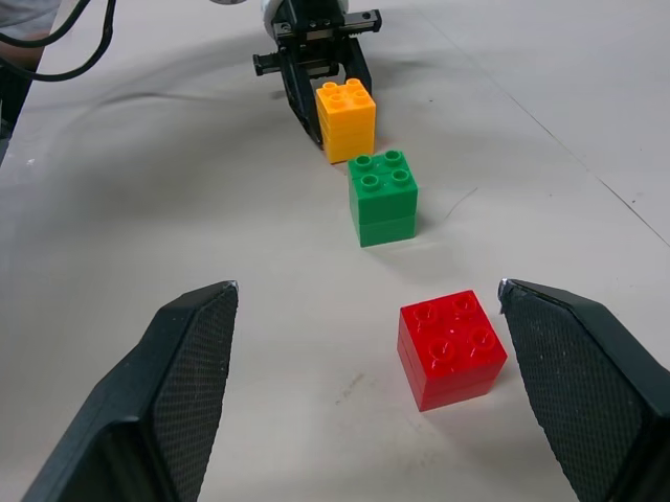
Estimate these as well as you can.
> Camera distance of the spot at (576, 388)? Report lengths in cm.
About 7.2 centimetres from the camera.
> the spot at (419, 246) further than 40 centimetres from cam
No
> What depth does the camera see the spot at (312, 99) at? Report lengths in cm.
Maybe 27.4 centimetres.
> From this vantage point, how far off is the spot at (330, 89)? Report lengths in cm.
25.0 centimetres.
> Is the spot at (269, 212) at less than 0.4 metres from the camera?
Yes
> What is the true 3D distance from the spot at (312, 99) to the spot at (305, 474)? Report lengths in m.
roughly 0.219 metres
